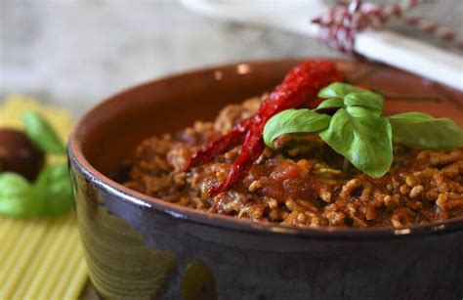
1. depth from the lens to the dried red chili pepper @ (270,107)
40.6 centimetres from the camera.
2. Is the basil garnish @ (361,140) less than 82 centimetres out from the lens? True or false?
True
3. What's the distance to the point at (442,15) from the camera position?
Somewhere near 53.0 centimetres.
